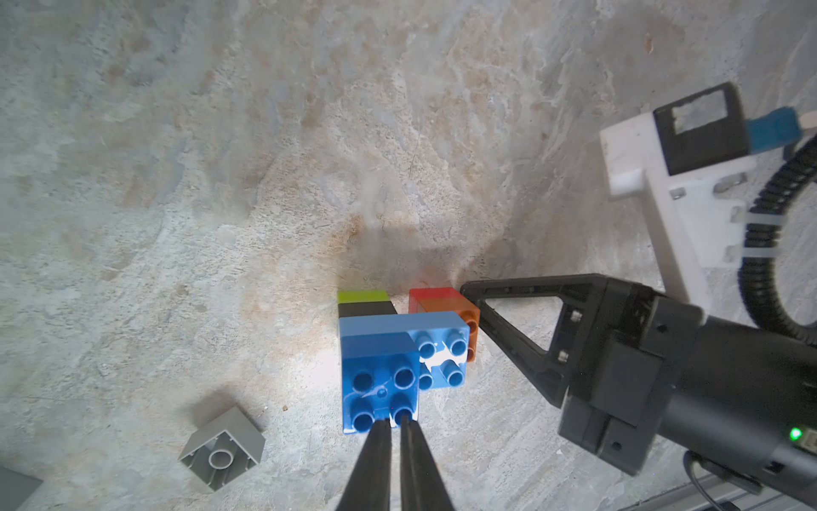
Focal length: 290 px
(1) If the next step is backing off from the grey brick located at (x=224, y=452), which way, left or right in the camera image, should the gripper head?
(a) right
(b) left
Solution: a
(2) If the dark blue brick located at (x=380, y=380) were turned to face away from the grey brick located at (x=224, y=452), which way would it face in the image, left or right?
(a) left
(b) right
Solution: b
